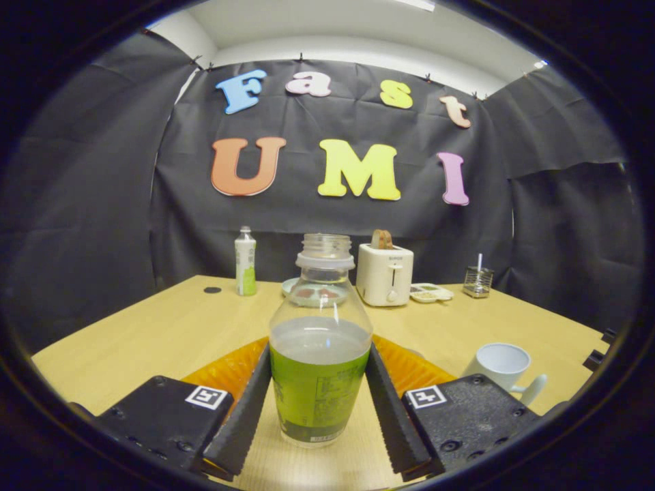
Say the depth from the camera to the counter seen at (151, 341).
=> Maybe 23.5cm.
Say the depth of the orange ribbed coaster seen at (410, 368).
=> Maybe 9.0cm.
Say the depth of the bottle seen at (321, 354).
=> Maybe 9.5cm.
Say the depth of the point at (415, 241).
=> Maybe 86.0cm.
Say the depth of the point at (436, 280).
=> Maybe 87.0cm.
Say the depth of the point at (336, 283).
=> Maybe 11.5cm.
